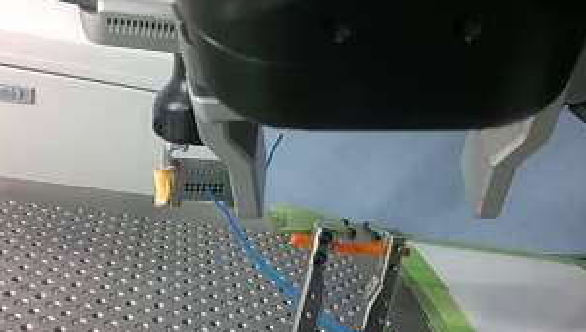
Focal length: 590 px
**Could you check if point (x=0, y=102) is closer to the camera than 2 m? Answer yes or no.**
Yes.

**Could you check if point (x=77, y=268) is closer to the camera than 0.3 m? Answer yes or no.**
No.

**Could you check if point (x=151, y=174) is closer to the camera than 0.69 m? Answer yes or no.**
No.

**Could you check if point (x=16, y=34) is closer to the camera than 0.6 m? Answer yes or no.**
No.

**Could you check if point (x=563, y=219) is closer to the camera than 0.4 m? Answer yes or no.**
No.

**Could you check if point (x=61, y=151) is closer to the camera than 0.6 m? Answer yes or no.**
No.

